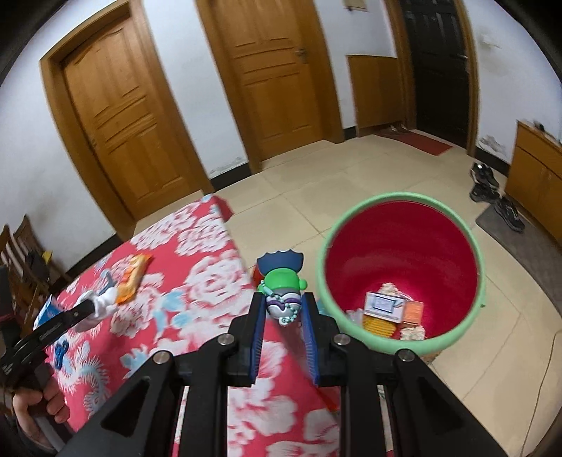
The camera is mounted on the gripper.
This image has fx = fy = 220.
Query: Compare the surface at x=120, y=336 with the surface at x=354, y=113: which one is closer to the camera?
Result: The surface at x=120, y=336.
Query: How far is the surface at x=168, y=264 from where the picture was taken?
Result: 31.7 cm.
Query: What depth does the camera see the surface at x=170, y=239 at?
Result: 36.9 cm.
